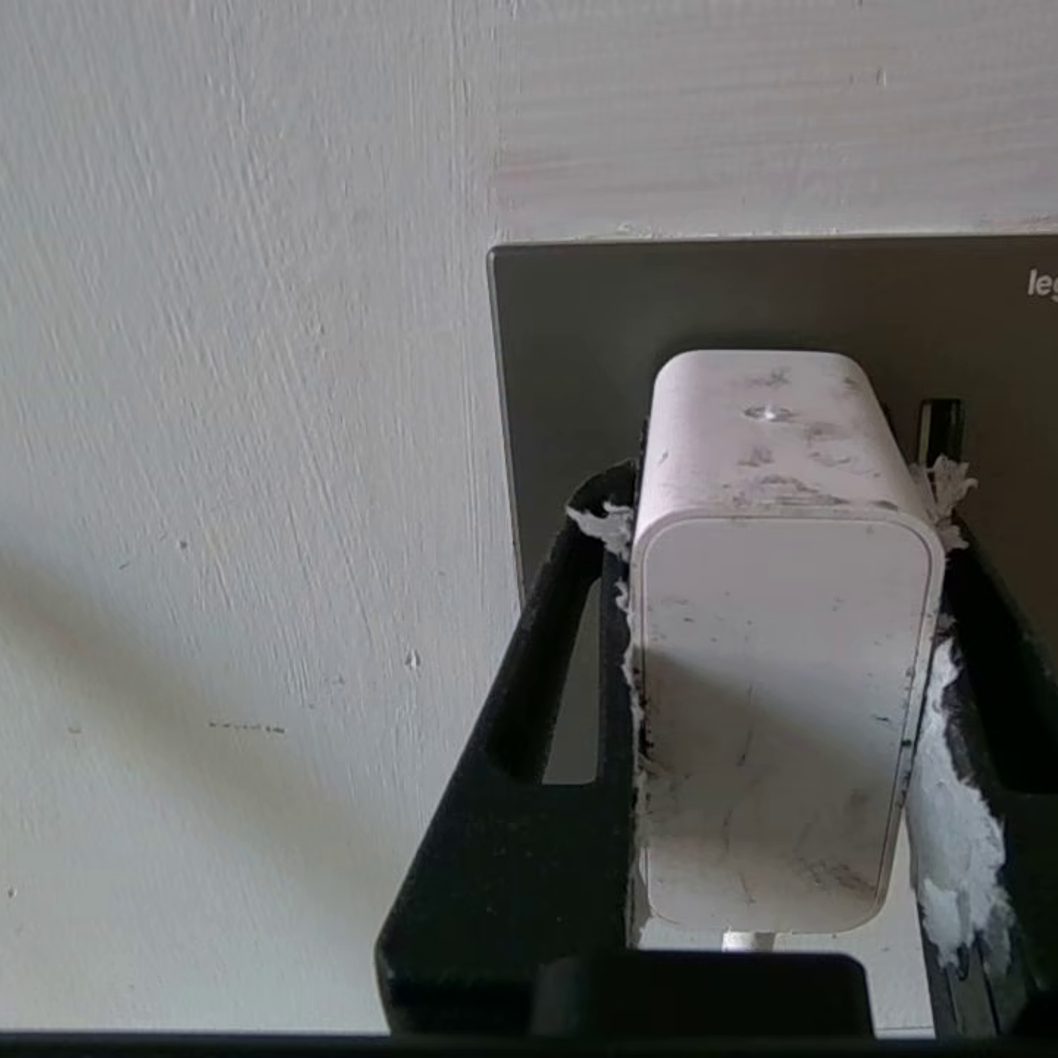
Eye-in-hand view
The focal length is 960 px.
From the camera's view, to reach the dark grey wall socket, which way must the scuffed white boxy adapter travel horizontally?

Right

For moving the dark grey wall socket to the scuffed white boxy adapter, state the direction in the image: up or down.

Down

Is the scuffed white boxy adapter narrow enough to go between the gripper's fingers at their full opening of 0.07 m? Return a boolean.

True

